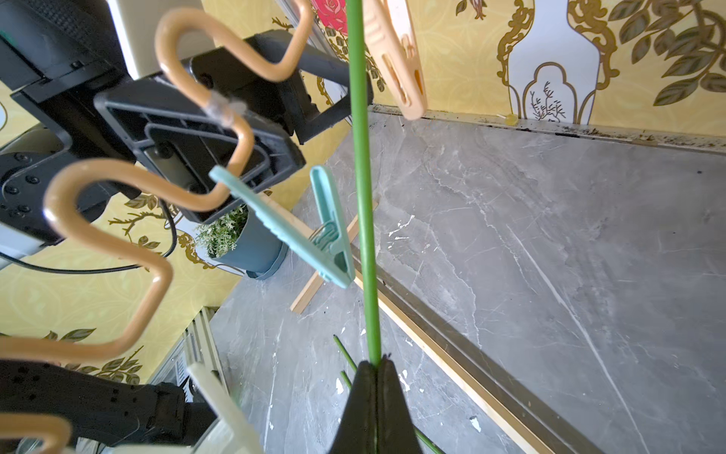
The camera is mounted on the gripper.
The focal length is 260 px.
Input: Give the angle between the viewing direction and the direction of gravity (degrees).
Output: 46 degrees.
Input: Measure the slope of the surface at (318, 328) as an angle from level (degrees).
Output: 0 degrees.
